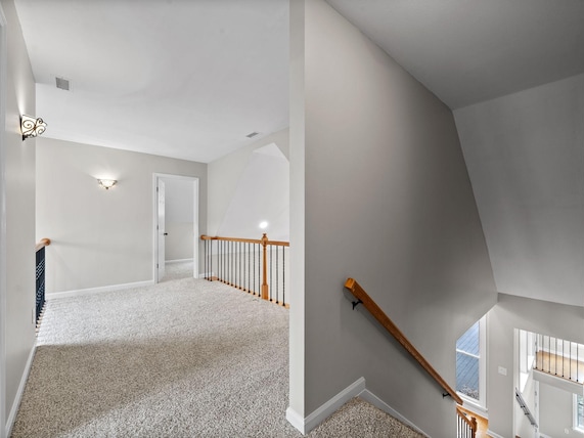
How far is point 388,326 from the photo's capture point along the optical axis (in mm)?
2077

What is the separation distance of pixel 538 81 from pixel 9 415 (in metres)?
4.60

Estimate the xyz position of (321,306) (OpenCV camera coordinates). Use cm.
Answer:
(19, 54, 168)

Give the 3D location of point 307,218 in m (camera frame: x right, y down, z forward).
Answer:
(0.09, 0.00, 1.59)

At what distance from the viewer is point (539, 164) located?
2922mm

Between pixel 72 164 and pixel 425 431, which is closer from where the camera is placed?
pixel 425 431

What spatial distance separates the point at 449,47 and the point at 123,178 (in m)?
4.97

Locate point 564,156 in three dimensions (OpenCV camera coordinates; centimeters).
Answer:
(283, -65, 274)

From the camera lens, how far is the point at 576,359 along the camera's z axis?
695 cm

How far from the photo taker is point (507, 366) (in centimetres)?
515

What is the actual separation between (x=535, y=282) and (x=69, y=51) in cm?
612

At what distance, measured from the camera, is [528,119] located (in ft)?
8.95

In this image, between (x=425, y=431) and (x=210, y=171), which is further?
(x=210, y=171)

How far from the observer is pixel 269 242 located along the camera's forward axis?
160 inches

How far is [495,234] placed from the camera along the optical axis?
376cm

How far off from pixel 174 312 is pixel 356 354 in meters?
2.53

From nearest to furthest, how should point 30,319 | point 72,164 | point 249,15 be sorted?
1. point 249,15
2. point 30,319
3. point 72,164

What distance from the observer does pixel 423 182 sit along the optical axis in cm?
268

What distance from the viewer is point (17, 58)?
73.5 inches

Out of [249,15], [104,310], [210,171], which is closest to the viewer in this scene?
[249,15]

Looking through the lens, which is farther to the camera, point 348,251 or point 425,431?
point 425,431

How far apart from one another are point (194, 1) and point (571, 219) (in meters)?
4.27

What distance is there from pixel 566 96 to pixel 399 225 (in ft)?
6.55
